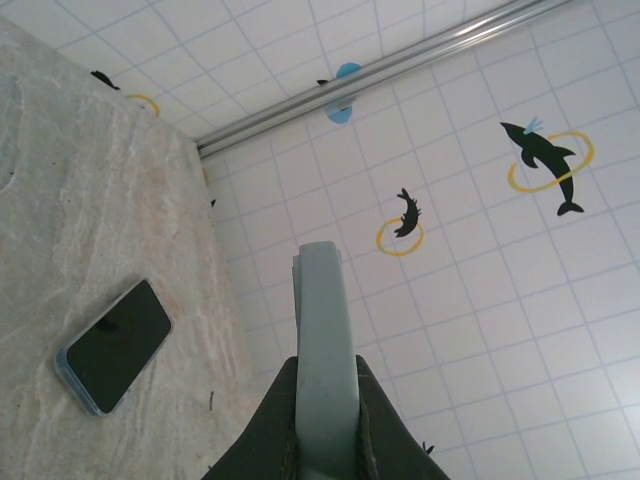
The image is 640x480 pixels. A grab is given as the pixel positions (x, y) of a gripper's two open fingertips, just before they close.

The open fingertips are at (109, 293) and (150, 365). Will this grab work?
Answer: Yes

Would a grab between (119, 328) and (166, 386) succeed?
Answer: No

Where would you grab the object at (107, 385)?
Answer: [[96, 302], [144, 374]]

